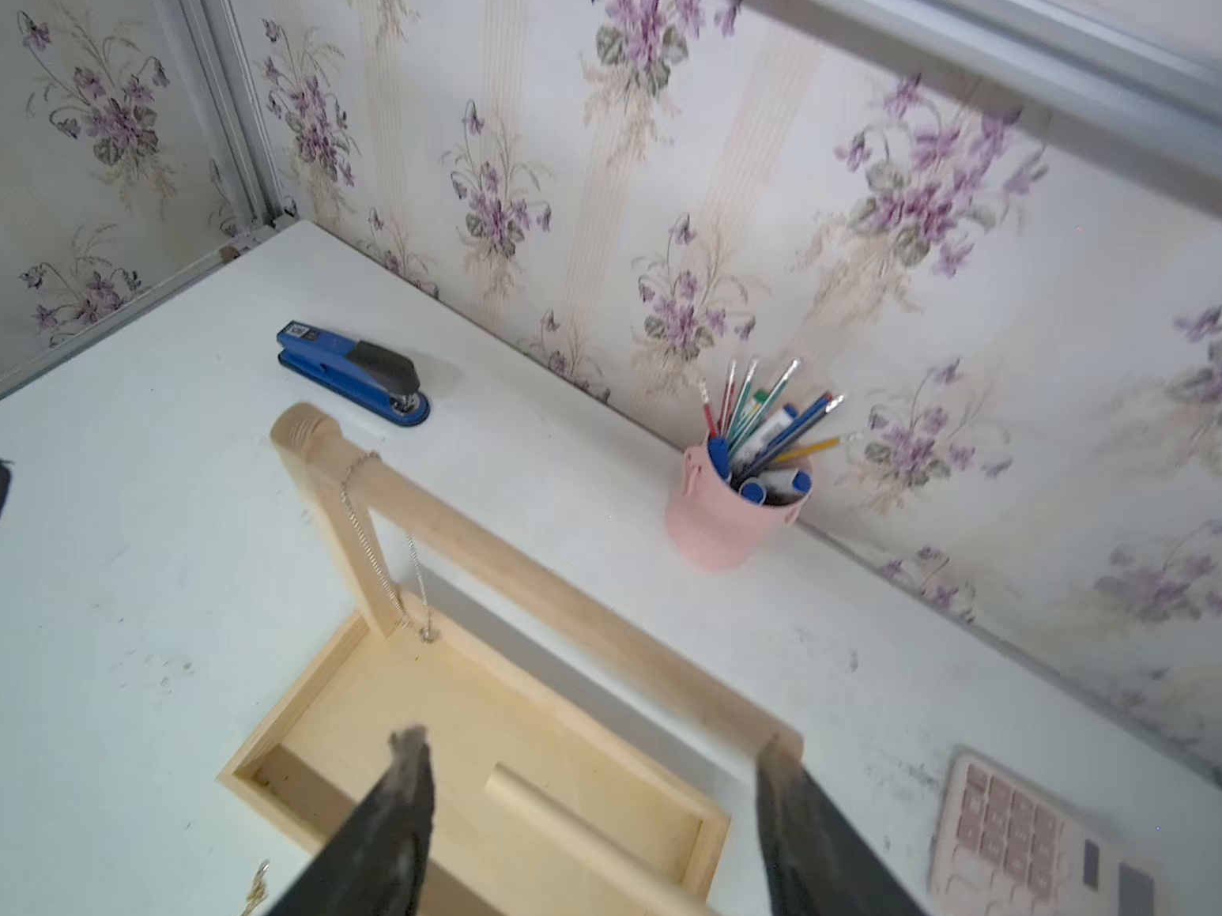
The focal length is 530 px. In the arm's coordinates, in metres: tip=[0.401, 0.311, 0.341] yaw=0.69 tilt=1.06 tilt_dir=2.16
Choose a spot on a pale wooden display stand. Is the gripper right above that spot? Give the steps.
Pale wooden display stand: pixel (513, 887)
Going straight down, the gripper lands at: (502, 828)
Error right in the picture ≈ 0.009 m
Error up in the picture ≈ -0.031 m
Picture right, in the arm's axes = (cos(yaw), sin(yaw)) = (cos(0.69), sin(0.69)) = (0.771, 0.637)
Picture up, in the arm's axes = (-sin(yaw), cos(yaw)) = (-0.637, 0.771)
Move = error right × picture right + error up × picture up = 0.009 × (0.771, 0.637) + (-0.031) × (-0.637, 0.771) = (0.027, -0.018) m
Target = tip + move = (0.401, 0.311) + (0.027, -0.018) = (0.428, 0.293) m
Length of the move = √(0.027² + (-0.018)²) = 0.032 m
Lined up (within 0.02 m)? 0.032 ≥ 0.02, so no
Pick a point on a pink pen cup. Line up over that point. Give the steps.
Pink pen cup: pixel (718, 528)
Going straight down, the gripper lands at: (502, 828)
Error right in the picture ≈ 0.160 m
Error up in the picture ≈ 0.200 m
Picture right, in the arm's axes = (cos(yaw), sin(yaw)) = (cos(0.69), sin(0.69)) = (0.771, 0.637)
Picture up, in the arm's axes = (-sin(yaw), cos(yaw)) = (-0.637, 0.771)
Move = error right × picture right + error up × picture up = 0.160 × (0.771, 0.637) + 0.200 × (-0.637, 0.771) = (-0.004, 0.256) m
Target = tip + move = (0.401, 0.311) + (-0.004, 0.256) = (0.397, 0.567) m
Length of the move = √((-0.004)² + 0.256²) = 0.256 m
Already lined up (within 0.02 m)? 0.256 ≥ 0.02, so no
